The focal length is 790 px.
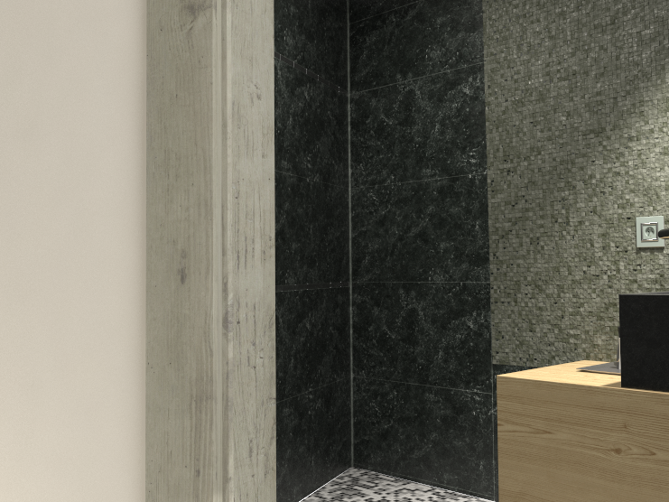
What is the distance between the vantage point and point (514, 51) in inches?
148

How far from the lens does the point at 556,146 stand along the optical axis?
11.7 ft

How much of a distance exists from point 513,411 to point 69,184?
2031 millimetres

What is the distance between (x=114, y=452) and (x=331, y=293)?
9.88 ft

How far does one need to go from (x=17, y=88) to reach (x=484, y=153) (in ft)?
8.86

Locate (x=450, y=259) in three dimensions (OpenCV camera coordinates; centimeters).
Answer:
(61, 4, 407)

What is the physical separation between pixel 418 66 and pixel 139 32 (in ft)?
9.92

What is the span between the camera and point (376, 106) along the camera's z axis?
4.51m

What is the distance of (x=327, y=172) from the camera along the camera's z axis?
438cm

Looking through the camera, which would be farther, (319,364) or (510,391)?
(319,364)

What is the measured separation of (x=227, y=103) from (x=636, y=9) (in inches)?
102

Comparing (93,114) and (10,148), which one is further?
(10,148)

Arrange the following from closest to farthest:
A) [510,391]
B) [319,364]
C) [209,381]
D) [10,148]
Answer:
[209,381], [10,148], [510,391], [319,364]

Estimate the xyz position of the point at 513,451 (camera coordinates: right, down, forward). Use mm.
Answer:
(683, 769, 2986)

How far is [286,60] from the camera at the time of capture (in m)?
3.93

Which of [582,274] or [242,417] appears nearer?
[242,417]

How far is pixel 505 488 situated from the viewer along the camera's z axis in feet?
9.89

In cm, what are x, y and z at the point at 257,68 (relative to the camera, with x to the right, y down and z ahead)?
(-13, -31, 135)

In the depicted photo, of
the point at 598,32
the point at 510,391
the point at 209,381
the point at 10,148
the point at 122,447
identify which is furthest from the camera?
the point at 598,32

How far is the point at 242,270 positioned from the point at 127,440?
1.21 feet

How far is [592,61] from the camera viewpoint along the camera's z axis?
3.43 meters

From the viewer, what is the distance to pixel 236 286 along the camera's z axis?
129 cm

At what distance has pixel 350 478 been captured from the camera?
4379 mm
